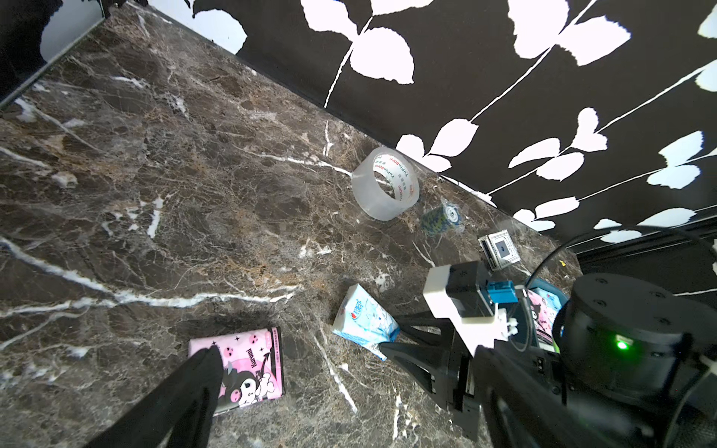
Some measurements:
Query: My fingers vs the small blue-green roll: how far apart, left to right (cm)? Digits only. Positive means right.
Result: 14.4
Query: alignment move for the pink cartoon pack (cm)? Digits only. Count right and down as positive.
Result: (-8.2, 10.9)
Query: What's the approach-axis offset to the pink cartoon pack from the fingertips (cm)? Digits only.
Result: 7.0
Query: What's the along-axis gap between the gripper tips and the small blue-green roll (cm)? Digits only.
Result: 29.4
